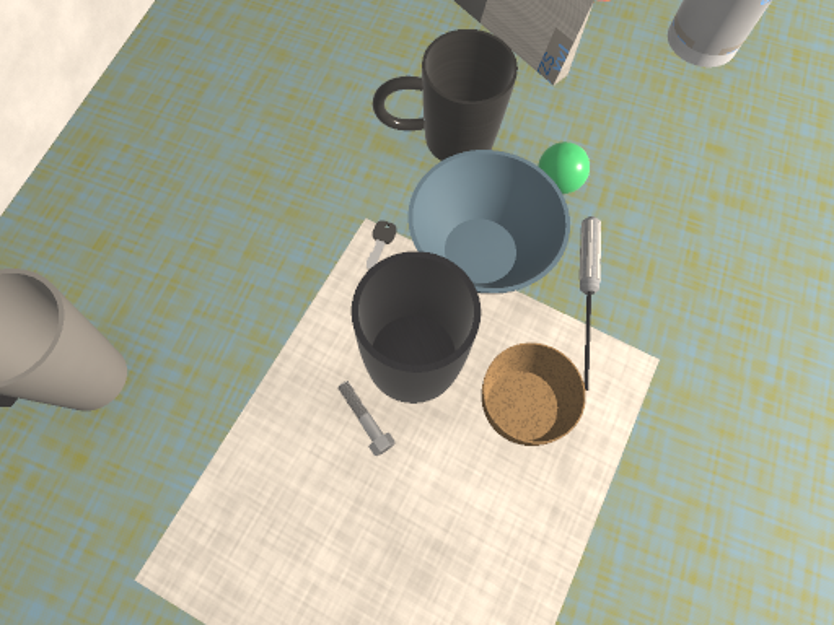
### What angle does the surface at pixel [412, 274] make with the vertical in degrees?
~0°

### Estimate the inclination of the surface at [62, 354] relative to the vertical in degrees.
~5°

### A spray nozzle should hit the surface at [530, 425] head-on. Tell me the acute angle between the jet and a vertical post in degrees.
~0°

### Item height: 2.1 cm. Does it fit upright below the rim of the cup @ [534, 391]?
Yep

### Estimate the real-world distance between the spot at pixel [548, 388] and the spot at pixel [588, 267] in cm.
~10.4 cm

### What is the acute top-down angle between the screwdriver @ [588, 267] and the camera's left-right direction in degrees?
~83°

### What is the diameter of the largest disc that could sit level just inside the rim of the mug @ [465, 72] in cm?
~6.8 cm

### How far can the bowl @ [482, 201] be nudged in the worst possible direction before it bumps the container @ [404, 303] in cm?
~0.6 cm

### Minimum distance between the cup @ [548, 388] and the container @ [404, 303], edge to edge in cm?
~1.6 cm

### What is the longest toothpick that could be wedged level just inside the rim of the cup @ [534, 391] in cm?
~6.7 cm

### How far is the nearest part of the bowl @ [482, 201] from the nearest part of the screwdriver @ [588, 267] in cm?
~3.7 cm

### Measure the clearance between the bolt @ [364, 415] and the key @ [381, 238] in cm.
~9.6 cm

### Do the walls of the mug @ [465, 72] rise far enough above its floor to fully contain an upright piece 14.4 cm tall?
Nope

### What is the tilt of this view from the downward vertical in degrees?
~21°

